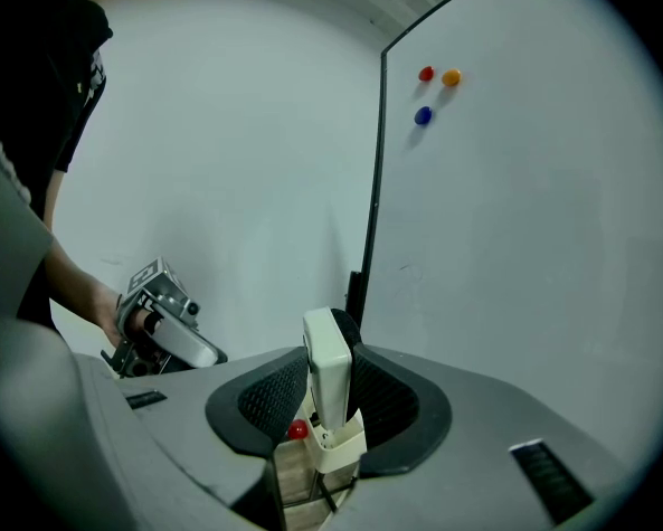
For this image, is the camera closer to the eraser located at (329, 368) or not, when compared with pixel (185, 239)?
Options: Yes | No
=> Yes
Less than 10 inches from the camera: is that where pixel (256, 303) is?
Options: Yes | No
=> No
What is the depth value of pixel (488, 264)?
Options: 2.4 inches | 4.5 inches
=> 4.5 inches
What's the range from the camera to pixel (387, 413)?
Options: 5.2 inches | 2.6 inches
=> 2.6 inches
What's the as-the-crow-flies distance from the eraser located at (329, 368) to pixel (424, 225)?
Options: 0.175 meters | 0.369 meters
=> 0.175 meters
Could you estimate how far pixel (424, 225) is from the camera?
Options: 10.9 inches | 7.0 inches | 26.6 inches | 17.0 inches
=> 7.0 inches
